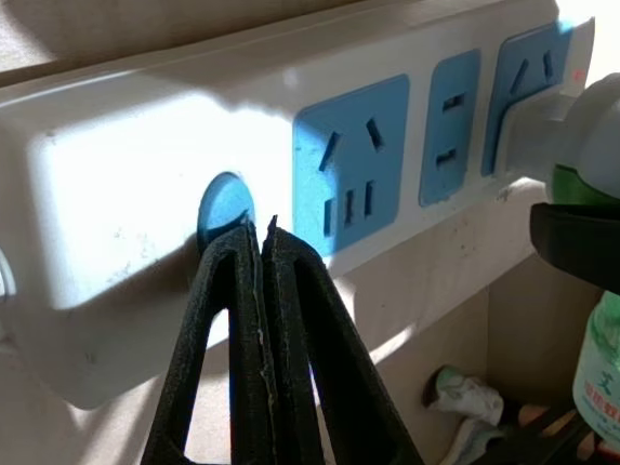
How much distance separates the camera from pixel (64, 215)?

The distance from the camera to pixel (64, 215) is 117 mm.

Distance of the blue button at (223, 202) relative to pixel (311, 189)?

The estimated distance from the blue button at (223, 202) to pixel (311, 189) is 27 mm.

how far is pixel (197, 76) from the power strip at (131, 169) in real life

A straight line from the power strip at (131, 169) to pixel (197, 76) would be 26 mm long.

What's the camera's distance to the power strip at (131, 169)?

Measured from the camera, the power strip at (131, 169) is 125 mm away.

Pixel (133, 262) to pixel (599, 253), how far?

Straight-line distance, pixel (133, 262) to pixel (599, 253): 116 mm.

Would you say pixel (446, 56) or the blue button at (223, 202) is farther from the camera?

Between pixel (446, 56) and the blue button at (223, 202), the one lying at greater depth is pixel (446, 56).

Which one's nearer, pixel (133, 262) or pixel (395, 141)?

From the camera's viewpoint, the closer of pixel (133, 262) and pixel (395, 141) is pixel (133, 262).

